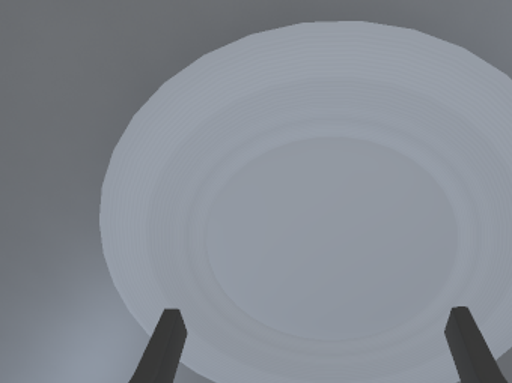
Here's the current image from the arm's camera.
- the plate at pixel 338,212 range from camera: 183 millimetres
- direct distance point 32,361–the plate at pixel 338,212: 238 millimetres
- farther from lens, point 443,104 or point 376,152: Point 376,152
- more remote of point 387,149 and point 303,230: Point 303,230
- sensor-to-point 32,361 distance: 279 millimetres
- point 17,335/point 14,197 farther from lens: Point 17,335
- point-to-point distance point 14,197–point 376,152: 186 millimetres
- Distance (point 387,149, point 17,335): 262 millimetres
